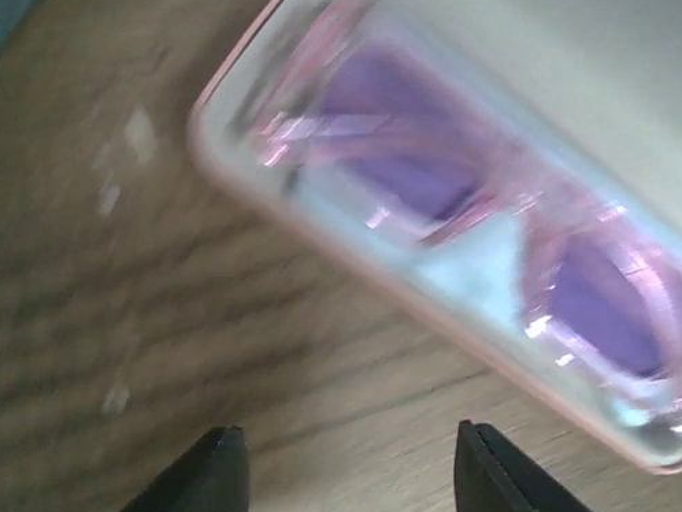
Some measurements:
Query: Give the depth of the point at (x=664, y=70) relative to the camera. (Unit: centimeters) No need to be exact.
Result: 18
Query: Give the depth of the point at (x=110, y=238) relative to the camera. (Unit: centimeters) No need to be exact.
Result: 13
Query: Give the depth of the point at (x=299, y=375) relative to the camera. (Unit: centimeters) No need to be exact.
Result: 14
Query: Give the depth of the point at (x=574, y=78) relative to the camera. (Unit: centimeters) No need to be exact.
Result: 17
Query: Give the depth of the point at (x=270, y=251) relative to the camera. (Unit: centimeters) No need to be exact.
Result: 14
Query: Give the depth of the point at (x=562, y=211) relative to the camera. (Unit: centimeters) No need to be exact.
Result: 16
